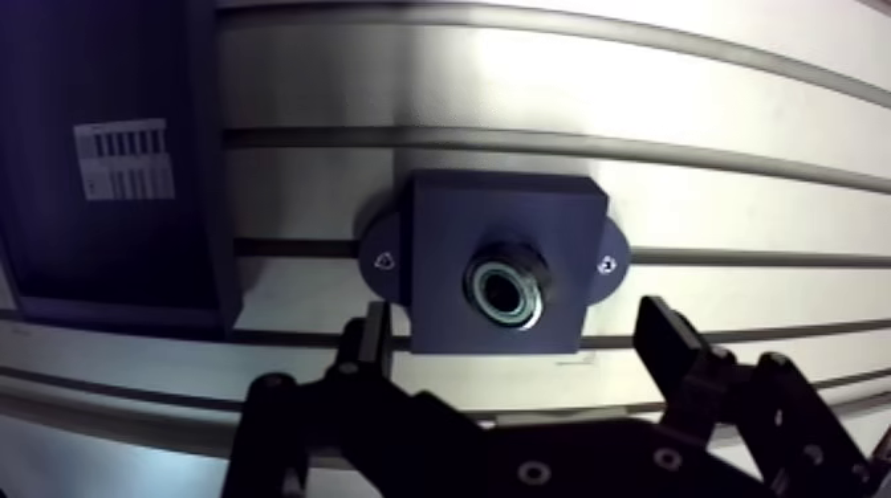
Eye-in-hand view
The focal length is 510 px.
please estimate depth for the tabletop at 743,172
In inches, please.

~8.1 inches

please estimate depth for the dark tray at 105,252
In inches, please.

~8.2 inches

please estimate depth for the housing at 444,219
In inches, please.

~7.4 inches

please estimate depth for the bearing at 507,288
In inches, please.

~7.7 inches

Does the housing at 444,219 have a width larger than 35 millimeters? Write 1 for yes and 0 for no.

1

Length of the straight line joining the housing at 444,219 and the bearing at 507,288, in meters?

~0.036 meters

